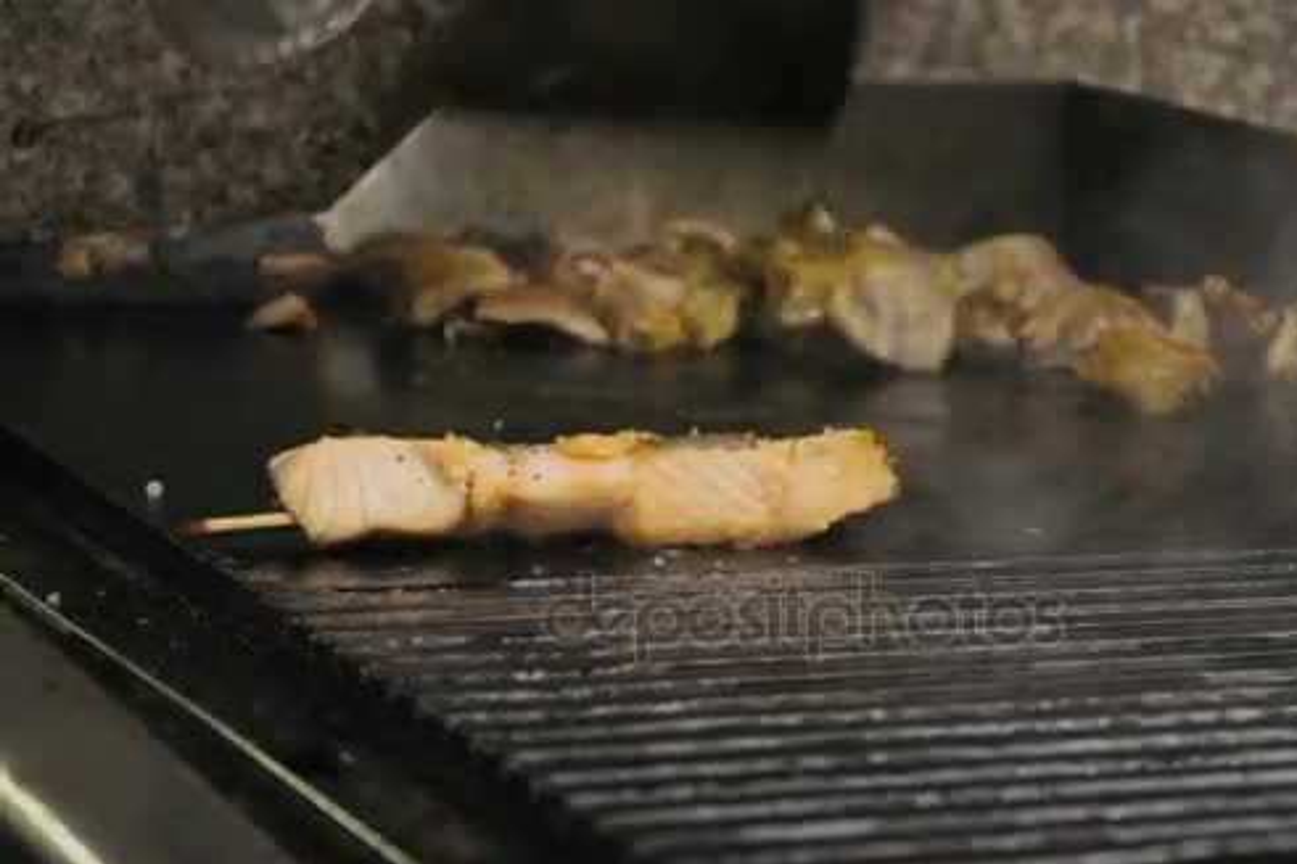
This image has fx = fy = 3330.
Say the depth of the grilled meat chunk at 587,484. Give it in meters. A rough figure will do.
0.73
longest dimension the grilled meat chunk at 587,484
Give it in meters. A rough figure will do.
0.14
